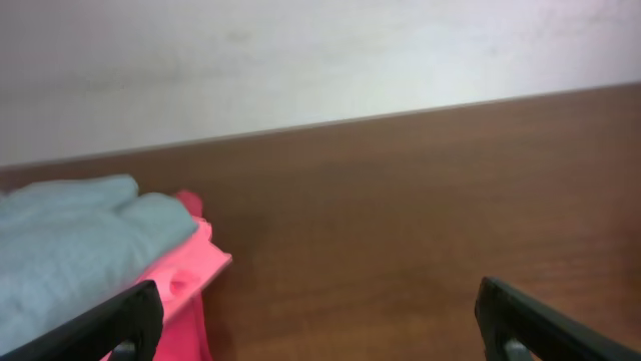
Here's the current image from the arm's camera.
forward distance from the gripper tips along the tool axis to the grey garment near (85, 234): 0.113 m
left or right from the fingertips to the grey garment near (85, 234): Left
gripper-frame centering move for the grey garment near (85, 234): 0.163 m to the left, then 0.059 m down
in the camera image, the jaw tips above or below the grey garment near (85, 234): Below
